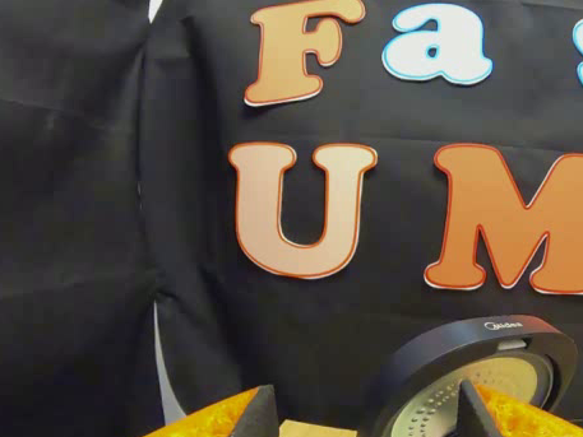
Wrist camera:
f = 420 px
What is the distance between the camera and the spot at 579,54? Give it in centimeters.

60.5 cm.

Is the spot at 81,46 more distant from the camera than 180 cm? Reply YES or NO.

NO.

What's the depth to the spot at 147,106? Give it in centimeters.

98.4 cm.

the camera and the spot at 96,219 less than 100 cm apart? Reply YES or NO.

YES.

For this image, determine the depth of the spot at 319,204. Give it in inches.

32.2 in.

